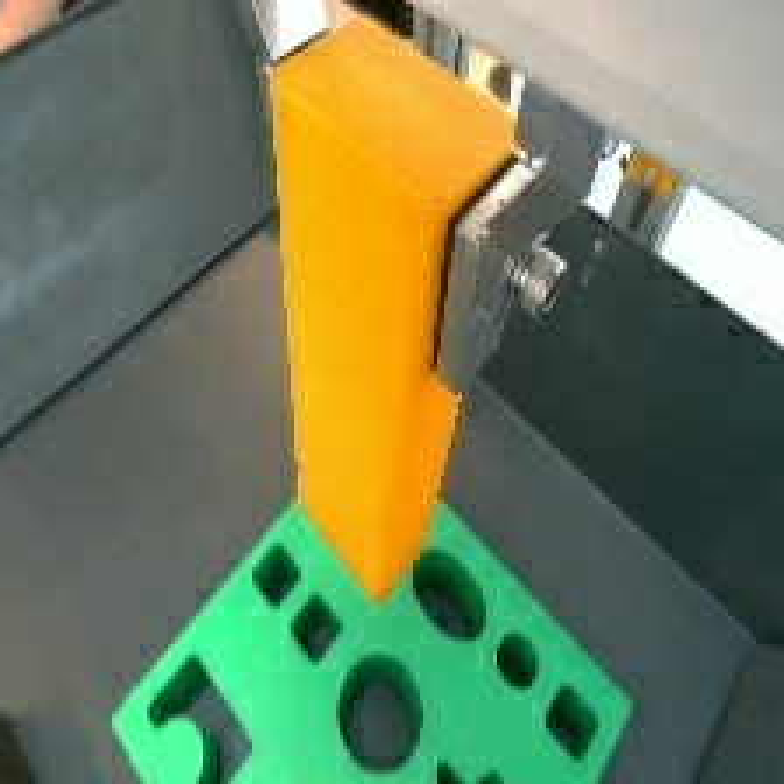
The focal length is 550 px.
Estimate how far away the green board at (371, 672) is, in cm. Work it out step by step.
Physical size ≈ 28.8 cm
Opposite edges: (148, 672), (603, 672)
Apparent size = 603 - 148 = 455 px
Distance = focal length * physical size / apparent size = 550 * 28.8 / 455 = 34.8 cm
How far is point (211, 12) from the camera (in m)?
0.56
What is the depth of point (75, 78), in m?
0.50
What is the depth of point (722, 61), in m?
0.06
